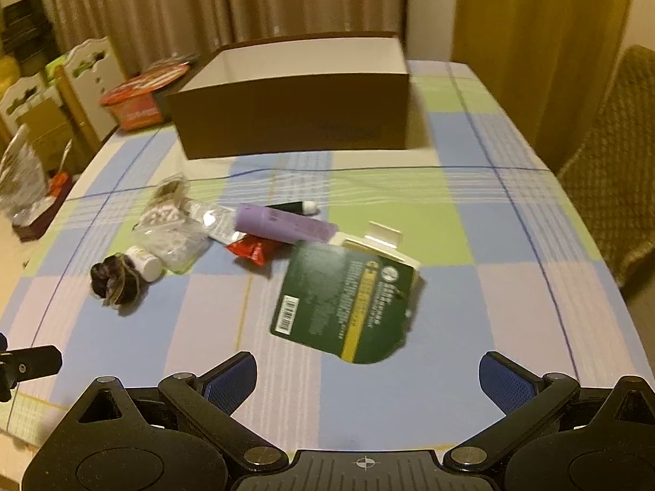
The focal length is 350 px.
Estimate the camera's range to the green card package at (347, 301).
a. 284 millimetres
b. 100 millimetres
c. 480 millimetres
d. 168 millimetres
a.
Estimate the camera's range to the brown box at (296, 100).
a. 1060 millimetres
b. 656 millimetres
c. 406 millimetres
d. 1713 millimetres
c.
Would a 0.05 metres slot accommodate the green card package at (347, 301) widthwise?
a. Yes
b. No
b.
